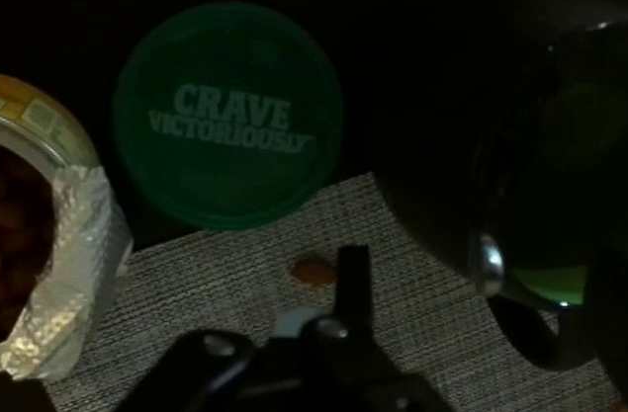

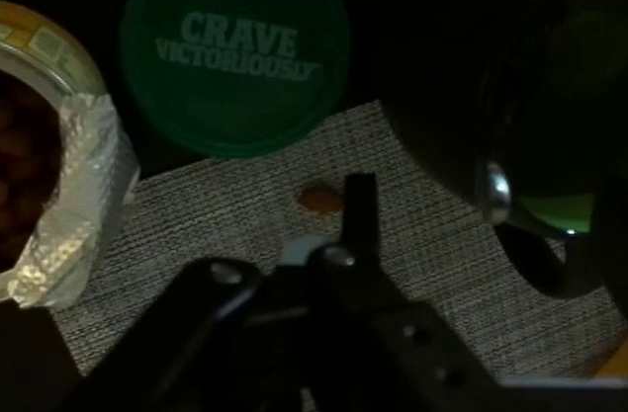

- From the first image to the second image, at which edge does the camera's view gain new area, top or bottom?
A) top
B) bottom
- B
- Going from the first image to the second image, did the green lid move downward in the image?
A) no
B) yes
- A
